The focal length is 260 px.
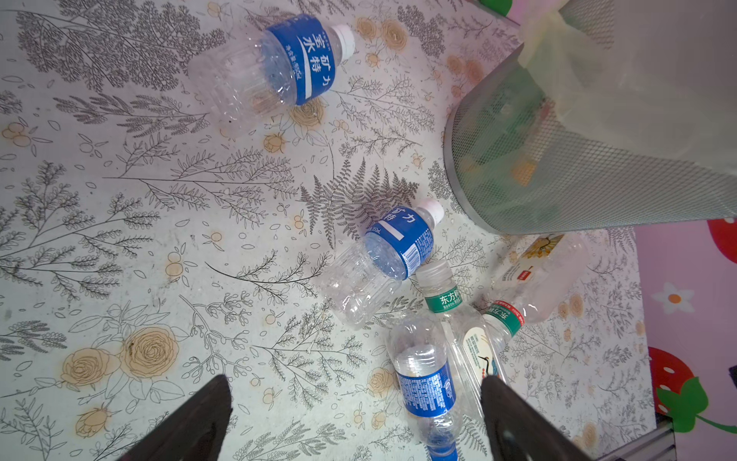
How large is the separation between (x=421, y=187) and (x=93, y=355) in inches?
14.11

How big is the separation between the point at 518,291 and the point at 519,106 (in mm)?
208

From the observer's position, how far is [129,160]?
0.730ft

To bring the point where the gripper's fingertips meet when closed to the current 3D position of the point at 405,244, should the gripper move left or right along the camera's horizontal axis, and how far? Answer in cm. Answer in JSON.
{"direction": "right", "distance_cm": 4.7}

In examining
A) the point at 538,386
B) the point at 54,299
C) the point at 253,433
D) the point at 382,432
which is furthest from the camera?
the point at 538,386

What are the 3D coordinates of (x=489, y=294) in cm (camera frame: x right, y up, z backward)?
(19.3, -7.2, -37.7)

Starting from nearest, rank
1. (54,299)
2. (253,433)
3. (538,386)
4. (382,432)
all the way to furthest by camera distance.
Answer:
(54,299) → (253,433) → (382,432) → (538,386)

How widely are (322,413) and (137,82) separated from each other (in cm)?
34.1

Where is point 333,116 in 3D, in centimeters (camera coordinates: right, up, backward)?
(-2.9, 13.8, -30.3)

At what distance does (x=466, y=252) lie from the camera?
0.368 metres

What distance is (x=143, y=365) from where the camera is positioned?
21.4 centimetres

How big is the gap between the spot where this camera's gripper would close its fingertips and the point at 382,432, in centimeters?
25.0

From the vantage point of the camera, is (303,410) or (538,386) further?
(538,386)

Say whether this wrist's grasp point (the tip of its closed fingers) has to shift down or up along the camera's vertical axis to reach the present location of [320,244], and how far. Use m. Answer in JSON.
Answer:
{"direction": "up", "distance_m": 0.048}

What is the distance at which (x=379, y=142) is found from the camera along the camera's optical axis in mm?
325

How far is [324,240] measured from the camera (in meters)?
0.285

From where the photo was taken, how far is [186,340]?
8.93 inches

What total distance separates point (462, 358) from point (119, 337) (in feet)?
1.038

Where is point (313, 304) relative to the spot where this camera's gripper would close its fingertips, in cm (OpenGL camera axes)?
(-4.7, -1.0, -17.9)

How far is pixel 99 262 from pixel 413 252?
0.879 ft

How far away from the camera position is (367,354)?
0.293 metres

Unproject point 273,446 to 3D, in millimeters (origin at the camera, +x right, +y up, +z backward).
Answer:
(-80, -182, -247)

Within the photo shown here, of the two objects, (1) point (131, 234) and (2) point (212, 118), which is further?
(2) point (212, 118)

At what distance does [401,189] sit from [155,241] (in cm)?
26.3

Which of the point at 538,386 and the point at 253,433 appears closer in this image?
the point at 253,433

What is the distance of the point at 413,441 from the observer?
0.307 m

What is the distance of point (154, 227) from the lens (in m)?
0.225
